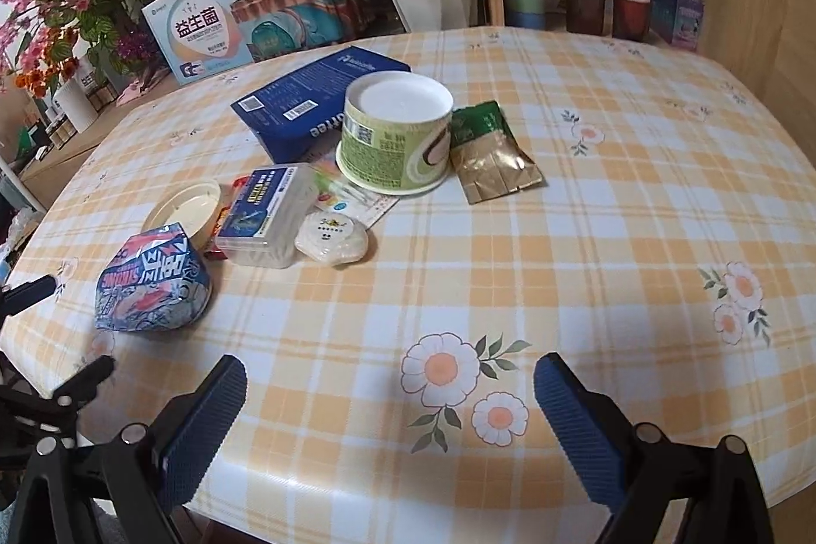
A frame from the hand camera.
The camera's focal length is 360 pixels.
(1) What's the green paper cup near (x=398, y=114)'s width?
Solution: Around 7.0 cm.
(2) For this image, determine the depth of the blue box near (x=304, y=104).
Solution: Around 28.9 cm.
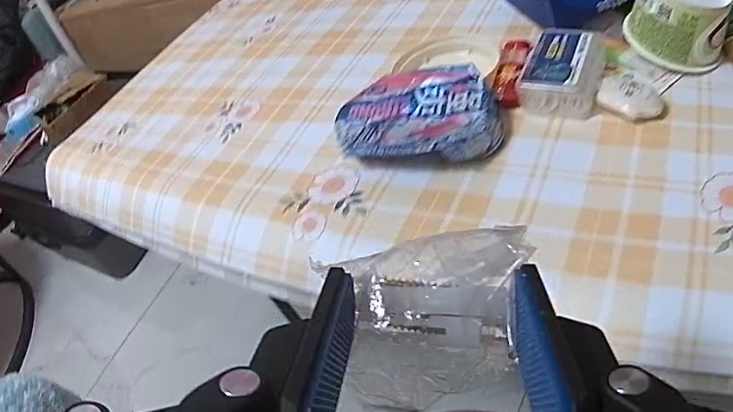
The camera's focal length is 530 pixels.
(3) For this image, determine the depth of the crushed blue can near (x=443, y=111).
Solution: Around 37.7 cm.
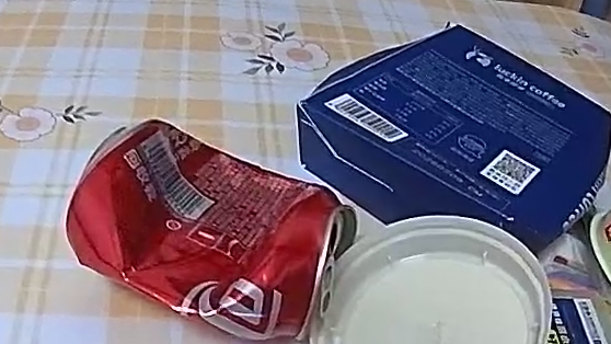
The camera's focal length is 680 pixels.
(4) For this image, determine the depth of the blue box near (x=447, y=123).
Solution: Around 32.2 cm.
